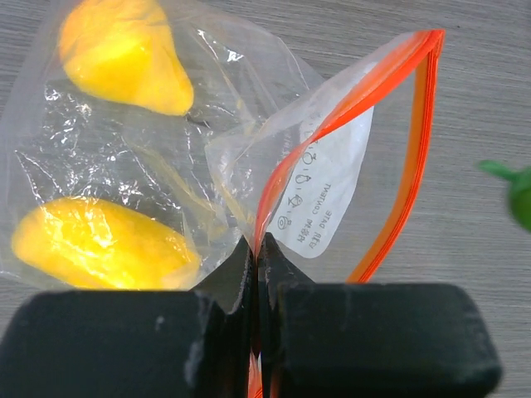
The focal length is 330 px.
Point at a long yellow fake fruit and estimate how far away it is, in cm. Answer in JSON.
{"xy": [93, 244], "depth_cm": 22.9}
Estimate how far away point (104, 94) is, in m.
0.244
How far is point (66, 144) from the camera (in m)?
0.245
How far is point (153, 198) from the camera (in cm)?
25.7
